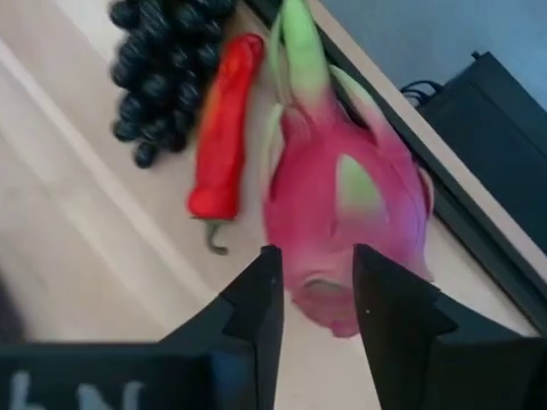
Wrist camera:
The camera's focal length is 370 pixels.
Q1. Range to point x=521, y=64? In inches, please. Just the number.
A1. 40.0

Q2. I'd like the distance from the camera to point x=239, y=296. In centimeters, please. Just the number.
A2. 7.3

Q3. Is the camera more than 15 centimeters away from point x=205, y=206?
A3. yes

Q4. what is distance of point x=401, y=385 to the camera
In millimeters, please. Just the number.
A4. 72

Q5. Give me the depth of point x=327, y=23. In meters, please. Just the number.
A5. 0.240

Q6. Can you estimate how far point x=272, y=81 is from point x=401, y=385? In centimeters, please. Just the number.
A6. 21.7

